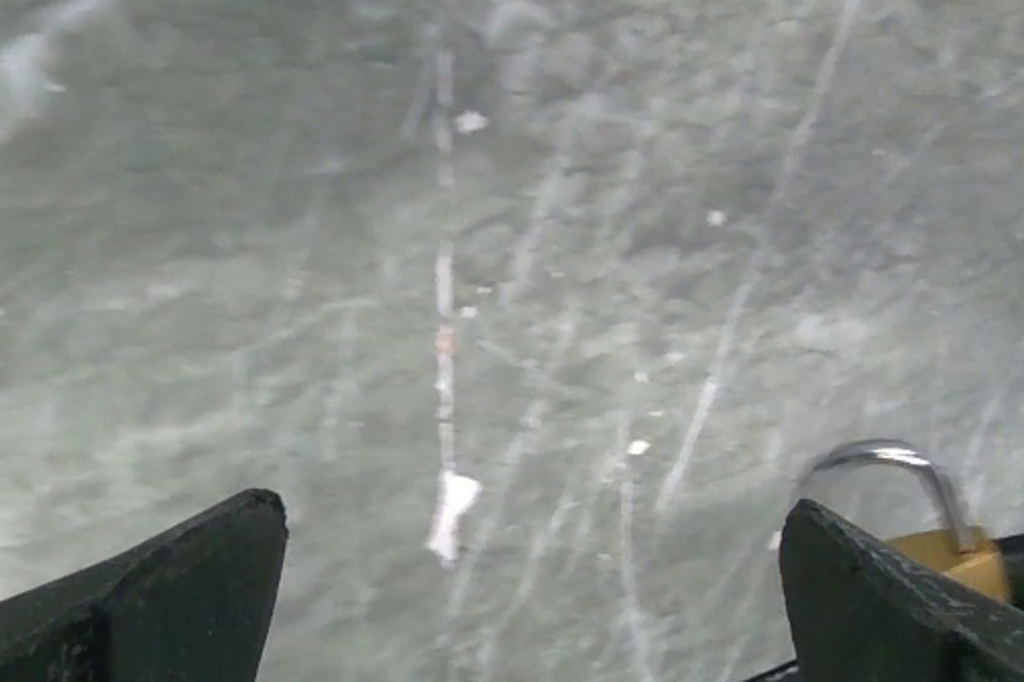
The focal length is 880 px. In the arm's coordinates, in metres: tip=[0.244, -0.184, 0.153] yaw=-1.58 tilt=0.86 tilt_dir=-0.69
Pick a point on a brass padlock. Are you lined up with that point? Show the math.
Brass padlock: pixel (953, 548)
Where the gripper would land if it went straight down: (268, 364)
Error right in the picture: about 0.083 m
Error up in the picture: about -0.017 m
Picture right, in the arm's axes = (cos(yaw), sin(yaw)) = (cos(-1.58), sin(-1.58)) = (-0.009, -1.000)
Picture up, in the arm's axes = (-sin(yaw), cos(yaw)) = (1.000, -0.009)
Move = error right * picture right + error up * picture up = 0.083 * (-0.009, -1.000) + (-0.017) * (1.000, -0.009) = (-0.018, -0.083) m
New position = tip + move = (0.244, -0.184) + (-0.018, -0.083) = (0.226, -0.267) m
Distance to move = sqrt((-0.018)^2 + (-0.083)^2) = 0.085 m
Lined up (within 0.02 m)? 0.085 >= 0.02, so no
